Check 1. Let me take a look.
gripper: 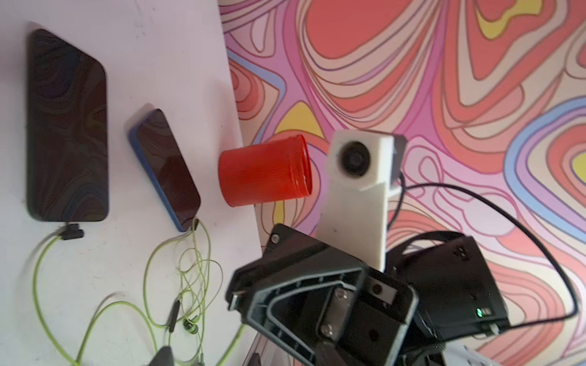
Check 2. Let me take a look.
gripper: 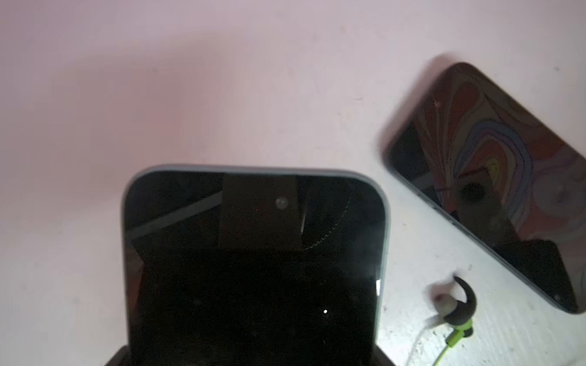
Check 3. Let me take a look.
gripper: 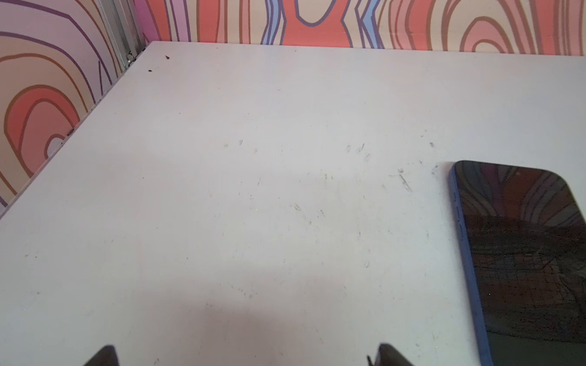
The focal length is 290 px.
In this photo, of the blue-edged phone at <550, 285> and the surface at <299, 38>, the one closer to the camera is the blue-edged phone at <550, 285>.
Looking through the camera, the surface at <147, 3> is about 0.398 meters away.
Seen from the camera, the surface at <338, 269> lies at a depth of 0.189 meters.
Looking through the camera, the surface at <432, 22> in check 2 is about 0.196 meters away.
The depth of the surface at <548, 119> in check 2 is 0.205 meters.
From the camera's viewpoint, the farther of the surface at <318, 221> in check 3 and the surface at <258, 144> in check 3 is the surface at <258, 144> in check 3.
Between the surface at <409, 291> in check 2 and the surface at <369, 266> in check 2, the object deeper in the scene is the surface at <409, 291> in check 2.
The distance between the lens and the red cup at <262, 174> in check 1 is 0.501 meters.
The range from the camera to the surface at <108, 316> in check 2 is 0.162 meters.
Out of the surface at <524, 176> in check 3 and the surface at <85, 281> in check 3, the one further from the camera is the surface at <524, 176> in check 3.
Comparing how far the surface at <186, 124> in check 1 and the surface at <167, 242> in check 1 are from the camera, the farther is the surface at <186, 124> in check 1.
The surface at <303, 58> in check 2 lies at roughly 0.185 meters from the camera.
